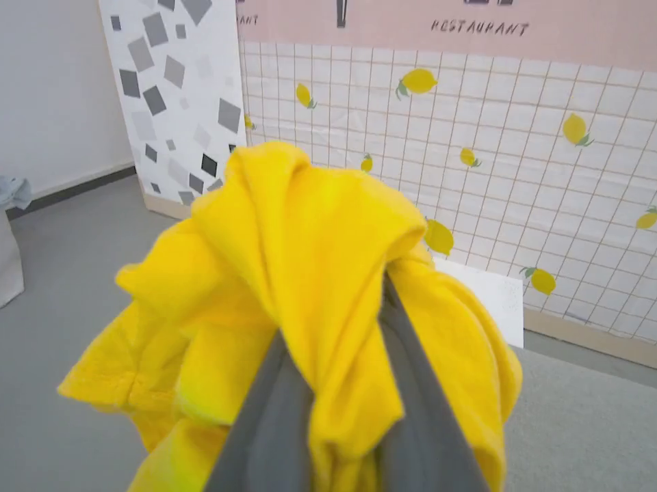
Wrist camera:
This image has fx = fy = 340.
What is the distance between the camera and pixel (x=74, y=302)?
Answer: Roughly 92.8 centimetres from the viewpoint.
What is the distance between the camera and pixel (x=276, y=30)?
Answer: Roughly 77.7 centimetres from the viewpoint.
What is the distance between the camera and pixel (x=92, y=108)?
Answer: Roughly 140.1 centimetres from the viewpoint.
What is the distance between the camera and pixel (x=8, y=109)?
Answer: Roughly 114.6 centimetres from the viewpoint.
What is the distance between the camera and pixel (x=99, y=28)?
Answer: Roughly 129.0 centimetres from the viewpoint.
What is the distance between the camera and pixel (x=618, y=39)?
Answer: Roughly 53.6 centimetres from the viewpoint.
